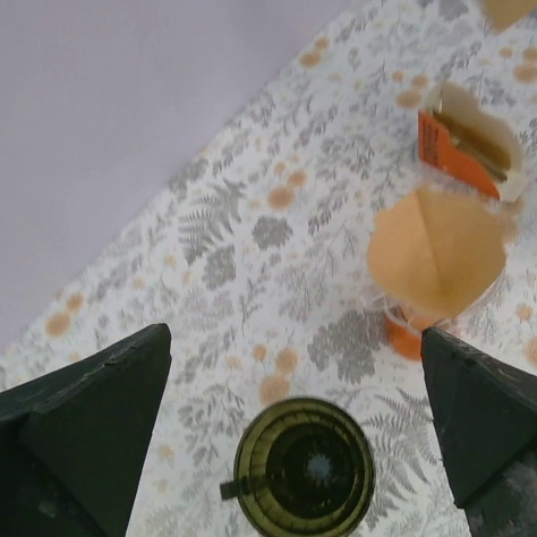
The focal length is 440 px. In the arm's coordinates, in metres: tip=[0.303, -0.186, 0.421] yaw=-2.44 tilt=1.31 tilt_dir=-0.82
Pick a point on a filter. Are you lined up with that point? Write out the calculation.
Filter: pixel (303, 486)
Going straight down, the gripper lands at: (345, 415)
Gap right in the picture ≈ -0.041 m
Gap up in the picture ≈ -0.050 m
Picture right, in the arm's axes = (cos(yaw), sin(yaw)) = (cos(-2.44), sin(-2.44)) = (-0.764, -0.645)
Picture up, in the arm's axes = (-sin(yaw), cos(yaw)) = (0.645, -0.764)
Move = gap right × picture right + gap up × picture up = -0.041 × (-0.764, -0.645) + (-0.050) × (0.645, -0.764) = (-0.001, 0.065) m
New position = tip + move = (0.303, -0.186) + (-0.001, 0.065) = (0.302, -0.121) m
Length of the move = √((-0.001)² + 0.065²) = 0.065 m
Lined up (within 0.02 m)? 0.065 ≥ 0.02, so no
